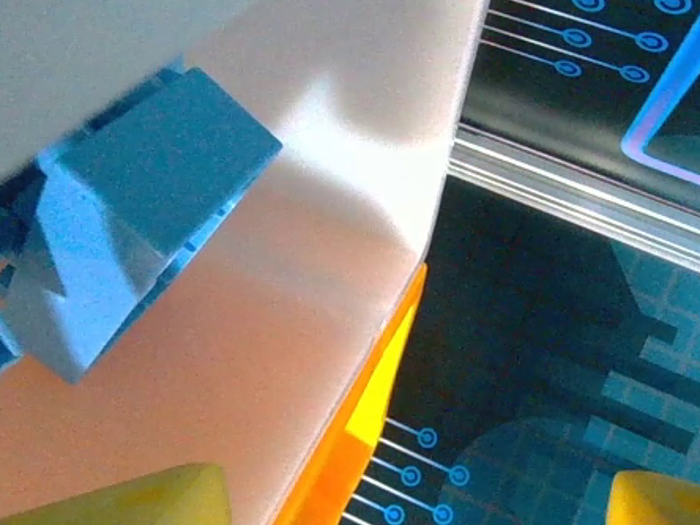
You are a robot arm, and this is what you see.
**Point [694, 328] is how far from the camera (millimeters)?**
508mm

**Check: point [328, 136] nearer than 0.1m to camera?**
No

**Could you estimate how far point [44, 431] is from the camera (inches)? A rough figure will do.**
5in

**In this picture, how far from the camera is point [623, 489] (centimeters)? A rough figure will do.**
8cm

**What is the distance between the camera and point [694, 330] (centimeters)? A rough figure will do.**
51cm

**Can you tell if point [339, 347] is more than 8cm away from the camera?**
Yes

